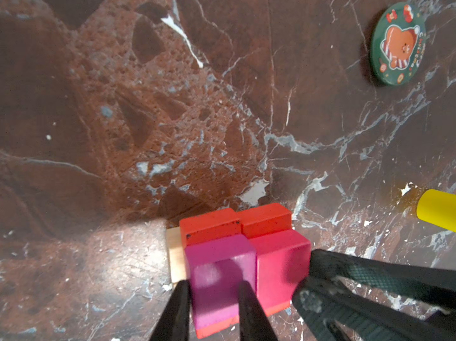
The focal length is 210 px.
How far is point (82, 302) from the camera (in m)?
0.12
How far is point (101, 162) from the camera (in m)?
0.11
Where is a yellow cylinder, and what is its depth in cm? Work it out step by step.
Position in the image: (448, 210)
Endpoints: (443, 228), (453, 194)
Span in pixels = sqrt((453 - 443)**2 + (228 - 194)**2) = 35 px
Real span ~ 3.0 cm
Distance = focal length * real span / span in pixels = 210 * 3.0 / 35 = 18.0 cm
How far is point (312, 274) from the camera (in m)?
0.11
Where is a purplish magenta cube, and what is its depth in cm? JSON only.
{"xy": [220, 263], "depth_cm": 9.1}
